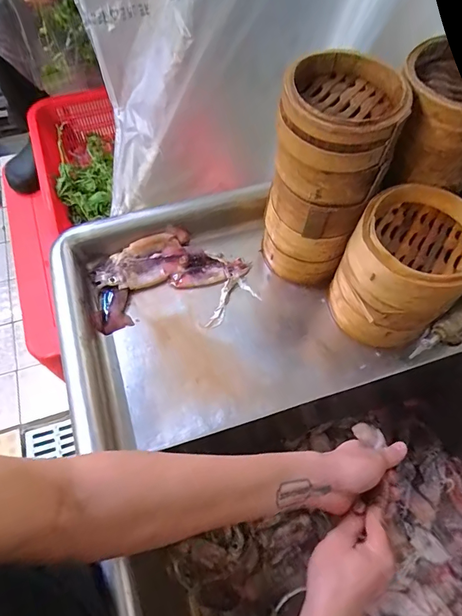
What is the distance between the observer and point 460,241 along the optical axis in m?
0.533

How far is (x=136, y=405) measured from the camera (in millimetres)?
577

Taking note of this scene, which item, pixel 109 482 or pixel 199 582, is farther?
pixel 199 582

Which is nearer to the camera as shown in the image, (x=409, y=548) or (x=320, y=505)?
(x=320, y=505)

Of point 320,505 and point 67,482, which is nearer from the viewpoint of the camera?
point 67,482

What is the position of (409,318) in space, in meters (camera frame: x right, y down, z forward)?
(0.241, 0.014, 0.539)

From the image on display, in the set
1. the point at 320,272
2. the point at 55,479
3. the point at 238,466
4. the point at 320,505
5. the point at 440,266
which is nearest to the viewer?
the point at 55,479

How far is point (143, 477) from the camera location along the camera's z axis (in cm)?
33.2

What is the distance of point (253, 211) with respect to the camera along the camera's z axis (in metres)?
0.692

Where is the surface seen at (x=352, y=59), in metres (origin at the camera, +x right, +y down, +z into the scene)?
(0.147, -0.300, 0.483)

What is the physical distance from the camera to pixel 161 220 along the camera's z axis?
0.663m

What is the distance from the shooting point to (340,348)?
0.629 m

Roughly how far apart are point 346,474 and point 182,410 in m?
0.243

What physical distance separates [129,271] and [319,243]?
1.000 feet

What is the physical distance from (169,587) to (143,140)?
2.484ft

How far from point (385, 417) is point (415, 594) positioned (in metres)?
0.319

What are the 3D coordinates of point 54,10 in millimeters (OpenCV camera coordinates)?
(-325, -549, 739)

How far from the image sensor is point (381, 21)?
22.67 inches

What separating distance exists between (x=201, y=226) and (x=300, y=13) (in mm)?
327

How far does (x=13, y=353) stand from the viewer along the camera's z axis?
58.94 inches

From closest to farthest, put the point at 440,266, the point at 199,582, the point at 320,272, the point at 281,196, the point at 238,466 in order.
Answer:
the point at 238,466 < the point at 440,266 < the point at 281,196 < the point at 320,272 < the point at 199,582

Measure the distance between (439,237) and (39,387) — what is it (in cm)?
141.7

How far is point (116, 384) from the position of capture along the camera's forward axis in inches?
22.98
